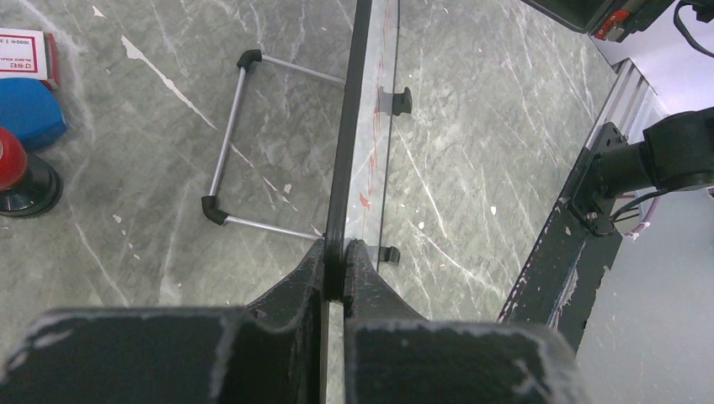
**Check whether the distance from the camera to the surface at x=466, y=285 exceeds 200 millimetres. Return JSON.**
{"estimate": true}

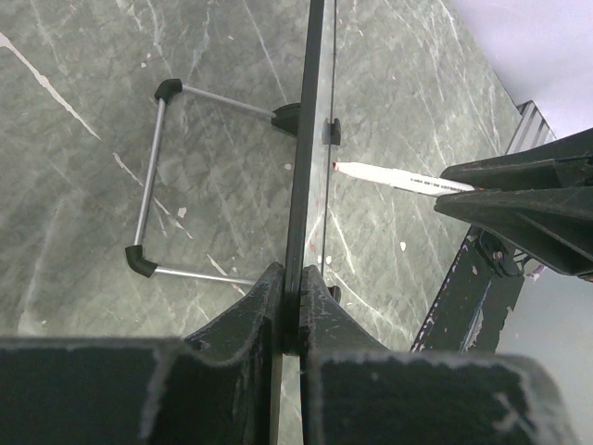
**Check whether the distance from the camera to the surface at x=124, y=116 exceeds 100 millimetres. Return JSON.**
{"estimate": true}

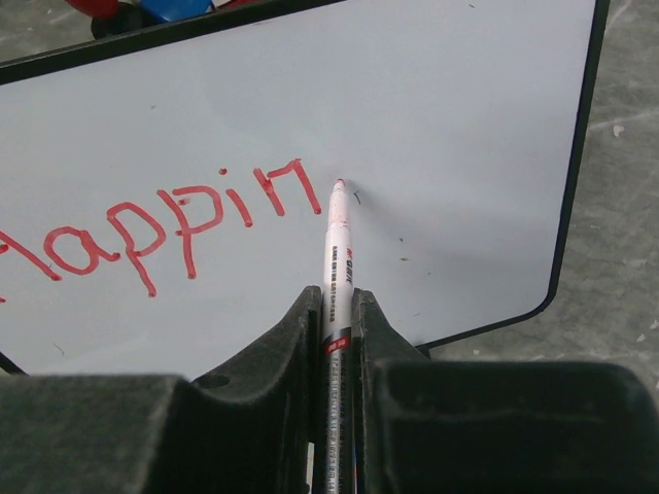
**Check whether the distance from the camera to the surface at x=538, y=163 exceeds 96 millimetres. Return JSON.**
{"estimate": true}

